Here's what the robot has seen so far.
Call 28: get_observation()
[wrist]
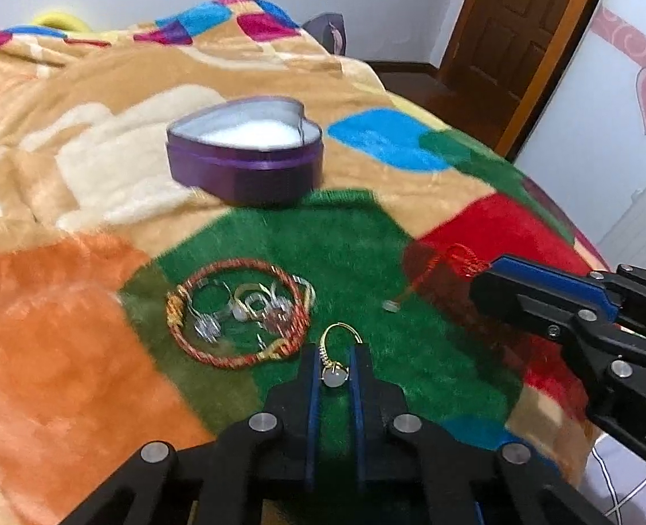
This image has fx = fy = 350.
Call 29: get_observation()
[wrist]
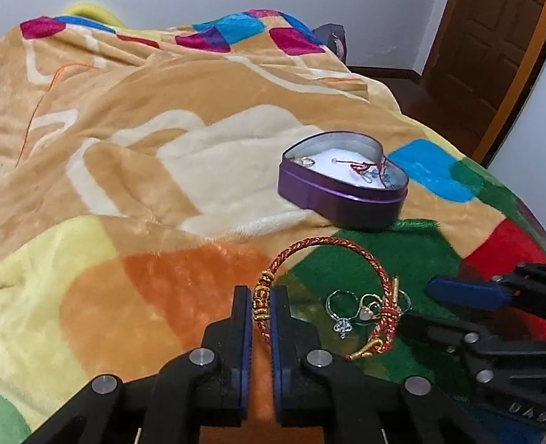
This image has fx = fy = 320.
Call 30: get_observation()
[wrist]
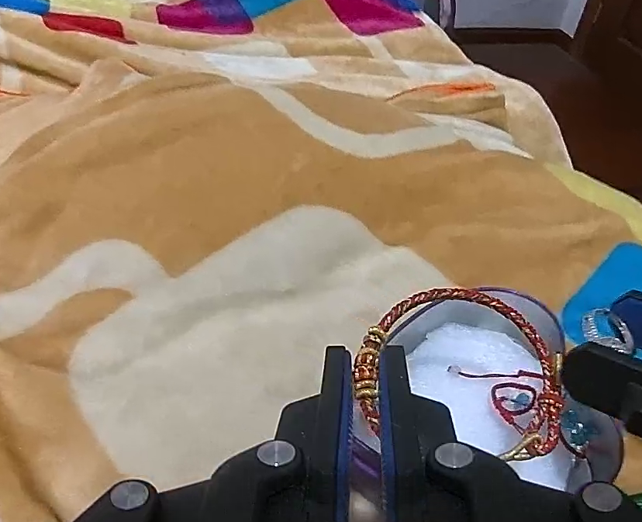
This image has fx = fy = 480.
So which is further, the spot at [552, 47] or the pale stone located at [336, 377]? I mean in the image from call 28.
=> the spot at [552, 47]
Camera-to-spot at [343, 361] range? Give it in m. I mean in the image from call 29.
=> 0.078 meters
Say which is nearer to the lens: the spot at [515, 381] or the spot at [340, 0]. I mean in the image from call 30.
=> the spot at [515, 381]
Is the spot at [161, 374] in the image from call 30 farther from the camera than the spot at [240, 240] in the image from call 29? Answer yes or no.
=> no
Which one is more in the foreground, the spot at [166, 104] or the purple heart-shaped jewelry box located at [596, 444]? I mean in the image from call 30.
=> the purple heart-shaped jewelry box located at [596, 444]
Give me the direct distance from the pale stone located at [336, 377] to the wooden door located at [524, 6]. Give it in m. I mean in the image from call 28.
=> 2.023 meters
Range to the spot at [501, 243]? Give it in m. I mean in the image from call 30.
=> 0.240 meters
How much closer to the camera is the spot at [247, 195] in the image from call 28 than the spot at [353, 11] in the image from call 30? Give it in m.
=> 0.357 meters
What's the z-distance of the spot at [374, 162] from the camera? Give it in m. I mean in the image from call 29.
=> 0.262 meters
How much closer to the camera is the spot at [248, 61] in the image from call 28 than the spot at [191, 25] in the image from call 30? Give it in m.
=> 0.201 meters
